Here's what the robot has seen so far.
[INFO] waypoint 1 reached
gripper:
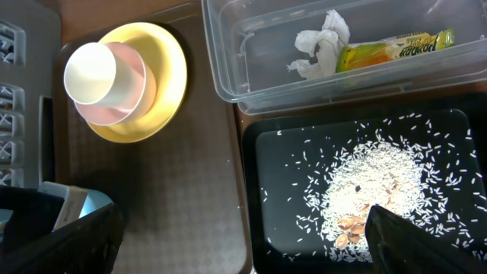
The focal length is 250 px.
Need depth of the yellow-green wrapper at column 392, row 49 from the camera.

273 mm

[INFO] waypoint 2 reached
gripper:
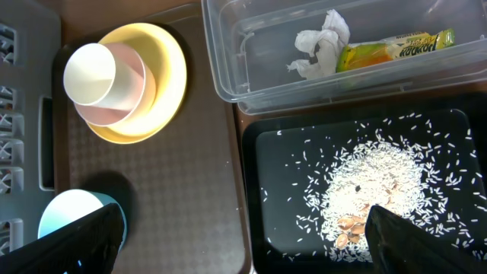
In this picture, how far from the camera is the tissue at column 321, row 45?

288 mm

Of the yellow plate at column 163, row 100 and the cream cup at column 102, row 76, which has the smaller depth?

the cream cup

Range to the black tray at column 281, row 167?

318 mm

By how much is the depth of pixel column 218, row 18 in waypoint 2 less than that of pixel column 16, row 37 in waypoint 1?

96 mm

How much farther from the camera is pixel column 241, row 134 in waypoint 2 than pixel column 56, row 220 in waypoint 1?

100 mm

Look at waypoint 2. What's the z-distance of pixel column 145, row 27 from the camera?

374 mm

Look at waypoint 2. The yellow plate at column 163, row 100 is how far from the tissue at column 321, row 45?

229 mm

